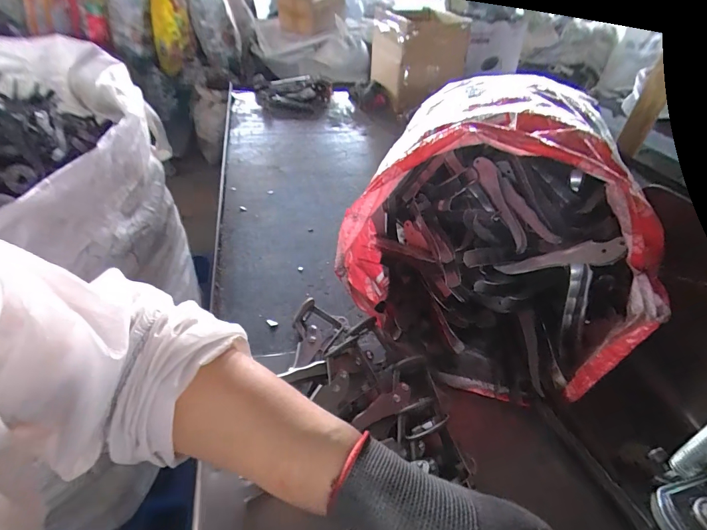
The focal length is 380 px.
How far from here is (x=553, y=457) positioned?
0.366m

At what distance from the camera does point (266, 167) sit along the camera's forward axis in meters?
0.886

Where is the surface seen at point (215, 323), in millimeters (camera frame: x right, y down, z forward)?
(-94, 39, 256)

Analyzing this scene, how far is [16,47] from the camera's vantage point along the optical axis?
40.18 inches

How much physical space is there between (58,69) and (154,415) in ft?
4.072

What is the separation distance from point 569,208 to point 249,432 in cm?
42.4

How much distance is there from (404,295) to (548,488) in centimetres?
24.1

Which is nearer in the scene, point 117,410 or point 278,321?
point 117,410

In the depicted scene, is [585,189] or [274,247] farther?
[274,247]

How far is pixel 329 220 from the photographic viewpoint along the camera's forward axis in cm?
69.0

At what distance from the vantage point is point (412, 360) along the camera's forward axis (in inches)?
15.96

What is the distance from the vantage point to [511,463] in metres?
0.381

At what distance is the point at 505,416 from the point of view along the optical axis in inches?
16.00

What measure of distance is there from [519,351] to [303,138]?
80.2cm

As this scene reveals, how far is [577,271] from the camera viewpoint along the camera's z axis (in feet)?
1.271

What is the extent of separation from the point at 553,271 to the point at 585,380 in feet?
0.380

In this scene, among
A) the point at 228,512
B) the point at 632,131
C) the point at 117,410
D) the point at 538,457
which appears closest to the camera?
the point at 117,410

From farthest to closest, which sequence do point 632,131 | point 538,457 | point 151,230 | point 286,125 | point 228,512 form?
point 286,125
point 632,131
point 151,230
point 538,457
point 228,512

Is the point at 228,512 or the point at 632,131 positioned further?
the point at 632,131

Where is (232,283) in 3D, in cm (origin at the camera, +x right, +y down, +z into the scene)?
(-17.8, 2.8, 55.2)

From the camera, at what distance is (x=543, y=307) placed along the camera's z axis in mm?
426

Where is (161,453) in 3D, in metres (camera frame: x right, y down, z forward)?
(-0.122, 0.119, 0.238)

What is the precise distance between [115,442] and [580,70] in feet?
7.243
